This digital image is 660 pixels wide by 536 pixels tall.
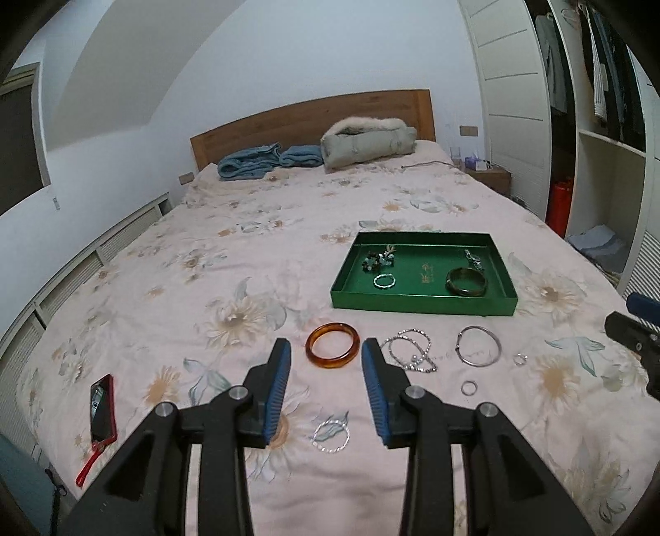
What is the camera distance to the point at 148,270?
0.713 meters

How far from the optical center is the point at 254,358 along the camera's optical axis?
0.346 meters

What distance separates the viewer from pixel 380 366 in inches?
3.84

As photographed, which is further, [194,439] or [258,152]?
[258,152]

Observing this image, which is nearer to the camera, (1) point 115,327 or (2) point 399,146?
(1) point 115,327

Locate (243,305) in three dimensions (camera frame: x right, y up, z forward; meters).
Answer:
(-0.156, -0.052, 0.456)

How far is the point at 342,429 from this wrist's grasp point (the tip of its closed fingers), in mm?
173

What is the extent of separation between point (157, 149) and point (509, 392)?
8.560ft

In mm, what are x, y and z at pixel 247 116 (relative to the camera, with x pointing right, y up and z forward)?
(-594, 1214, 1560)

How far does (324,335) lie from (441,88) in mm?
1963

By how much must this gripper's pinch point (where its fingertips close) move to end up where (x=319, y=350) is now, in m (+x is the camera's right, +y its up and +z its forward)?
(-0.009, -0.066, 0.213)

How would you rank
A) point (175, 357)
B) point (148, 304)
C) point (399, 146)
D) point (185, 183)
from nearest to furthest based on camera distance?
point (175, 357)
point (148, 304)
point (399, 146)
point (185, 183)

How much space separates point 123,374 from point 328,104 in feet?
6.068

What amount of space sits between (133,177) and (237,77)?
114.5 centimetres

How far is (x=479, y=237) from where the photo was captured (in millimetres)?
468

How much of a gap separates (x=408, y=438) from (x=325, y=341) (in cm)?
29.2

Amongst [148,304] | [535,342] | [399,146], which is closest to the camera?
[535,342]

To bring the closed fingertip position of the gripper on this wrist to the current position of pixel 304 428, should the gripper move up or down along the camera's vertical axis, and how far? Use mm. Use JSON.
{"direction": "down", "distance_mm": 135}

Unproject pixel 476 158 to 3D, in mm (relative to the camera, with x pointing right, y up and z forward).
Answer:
(1027, 822, 1384)

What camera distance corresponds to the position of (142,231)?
1.647 m

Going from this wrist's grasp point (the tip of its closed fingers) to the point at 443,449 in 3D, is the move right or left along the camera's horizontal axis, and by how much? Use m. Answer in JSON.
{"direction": "right", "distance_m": 0.032}

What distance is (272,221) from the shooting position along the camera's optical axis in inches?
32.07

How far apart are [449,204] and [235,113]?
1.710 meters

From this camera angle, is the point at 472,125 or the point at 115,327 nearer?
the point at 115,327

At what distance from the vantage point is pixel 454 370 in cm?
27.2

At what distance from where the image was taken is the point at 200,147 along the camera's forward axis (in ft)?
5.503

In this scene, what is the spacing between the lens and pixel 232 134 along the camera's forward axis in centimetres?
162.2
